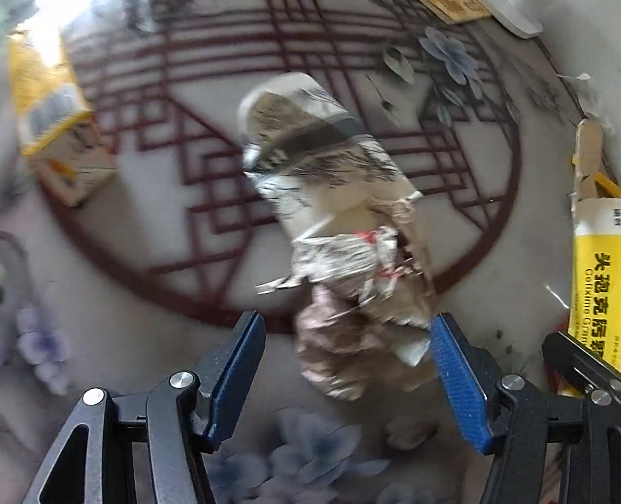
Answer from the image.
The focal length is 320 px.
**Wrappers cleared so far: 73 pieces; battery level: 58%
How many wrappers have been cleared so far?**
So far, 73 pieces have been cleared.

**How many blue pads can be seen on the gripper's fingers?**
Two blue pads

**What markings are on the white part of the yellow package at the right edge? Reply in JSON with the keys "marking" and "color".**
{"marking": "printed characters", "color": "black"}

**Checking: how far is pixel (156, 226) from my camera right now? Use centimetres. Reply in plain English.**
The camera is separated from pixel (156, 226) by 16.2cm.

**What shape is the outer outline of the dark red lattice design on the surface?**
Its outer outline is round, like a circle.

